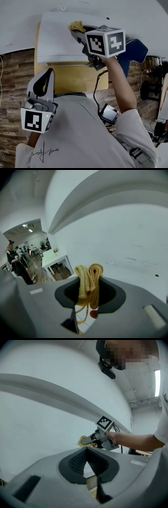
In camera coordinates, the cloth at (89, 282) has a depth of 8.4 centimeters.
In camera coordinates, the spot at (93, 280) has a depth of 8.6 centimeters.
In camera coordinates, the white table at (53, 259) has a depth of 115.8 centimeters.
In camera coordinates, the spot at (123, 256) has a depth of 28.8 centimeters.
